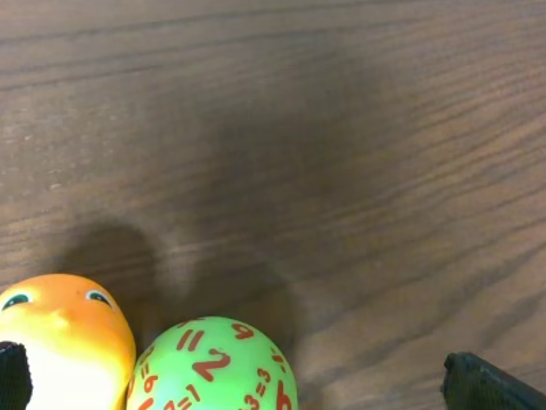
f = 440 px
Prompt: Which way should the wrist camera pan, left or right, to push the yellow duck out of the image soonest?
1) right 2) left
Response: 1)

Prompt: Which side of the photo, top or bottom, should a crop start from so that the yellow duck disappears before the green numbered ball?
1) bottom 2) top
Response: 2)

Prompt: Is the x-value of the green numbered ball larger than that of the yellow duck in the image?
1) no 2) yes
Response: 2)

